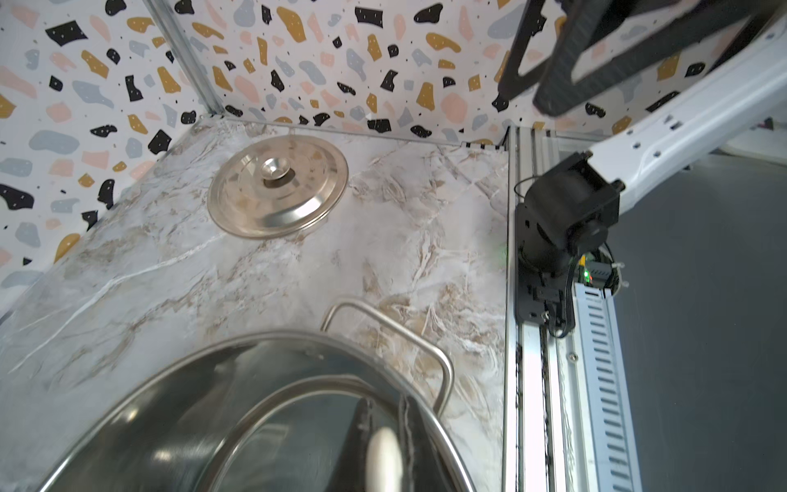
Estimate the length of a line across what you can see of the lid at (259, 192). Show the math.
Physical size ≈ 25.8 cm
Edges: (209, 211), (345, 161)
Size in the image = √((345 − 209)² + (211 − 161)²) = 145 px
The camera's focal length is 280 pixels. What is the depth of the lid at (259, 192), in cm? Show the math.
Depth = focal length × physical size ÷ size in the image = 280 × 25.8 ÷ 145 = 49.8 cm
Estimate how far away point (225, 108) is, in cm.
70.0
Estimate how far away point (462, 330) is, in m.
0.36
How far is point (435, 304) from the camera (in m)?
0.38
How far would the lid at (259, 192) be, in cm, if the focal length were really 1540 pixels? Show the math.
Depth = focal length × physical size ÷ size in the image = 1540 × 25.8 ÷ 145 = 274.0 cm
